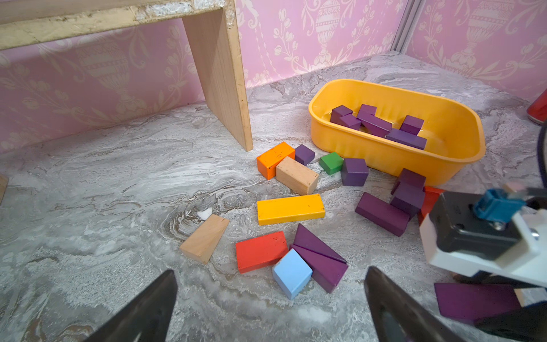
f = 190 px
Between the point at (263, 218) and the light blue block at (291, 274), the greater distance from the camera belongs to the point at (263, 218).
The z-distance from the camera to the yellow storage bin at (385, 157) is 11.2 in.
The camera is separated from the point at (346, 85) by 15.6 in.
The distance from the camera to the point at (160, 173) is 13.1 in.
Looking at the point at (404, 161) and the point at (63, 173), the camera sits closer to the point at (404, 161).
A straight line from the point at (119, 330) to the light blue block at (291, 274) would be 6.3 in long.
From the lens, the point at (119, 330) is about 2.4 in away.
